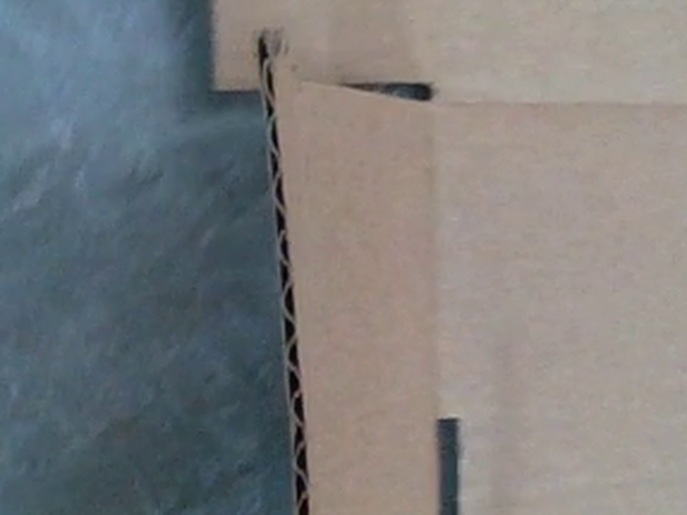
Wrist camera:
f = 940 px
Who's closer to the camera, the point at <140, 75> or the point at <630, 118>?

point at <140, 75>

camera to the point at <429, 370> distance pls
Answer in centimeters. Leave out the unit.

14.9

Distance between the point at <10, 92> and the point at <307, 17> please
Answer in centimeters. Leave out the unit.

4.4

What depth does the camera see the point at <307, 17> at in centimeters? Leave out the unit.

14.2

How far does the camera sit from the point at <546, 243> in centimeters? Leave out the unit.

15.6

